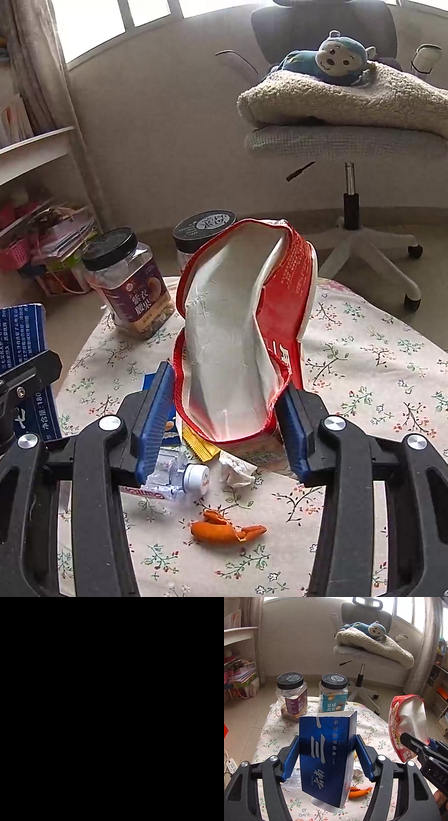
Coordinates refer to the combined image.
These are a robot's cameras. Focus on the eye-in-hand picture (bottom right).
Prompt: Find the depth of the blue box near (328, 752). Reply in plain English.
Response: In camera coordinates, the blue box near (328, 752) has a depth of 9.1 cm.

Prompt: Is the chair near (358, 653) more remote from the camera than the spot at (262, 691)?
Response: no

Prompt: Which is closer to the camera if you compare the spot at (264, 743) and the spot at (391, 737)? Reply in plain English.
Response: The nearer to the camera, of the spot at (264, 743) and the spot at (391, 737), is the spot at (391, 737).

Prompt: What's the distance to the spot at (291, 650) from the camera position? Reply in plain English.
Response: Relative to the camera, the spot at (291, 650) sits at a depth of 97.7 cm.

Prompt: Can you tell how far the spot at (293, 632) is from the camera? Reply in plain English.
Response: Measured from the camera, the spot at (293, 632) is 84.2 cm away.

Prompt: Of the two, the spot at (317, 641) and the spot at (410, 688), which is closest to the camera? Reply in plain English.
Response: Between the spot at (317, 641) and the spot at (410, 688), the lens is nearest to the spot at (317, 641).

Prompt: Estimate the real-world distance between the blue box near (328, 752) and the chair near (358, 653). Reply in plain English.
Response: A string stretched from the blue box near (328, 752) to the chair near (358, 653) would measure 59.8 cm.

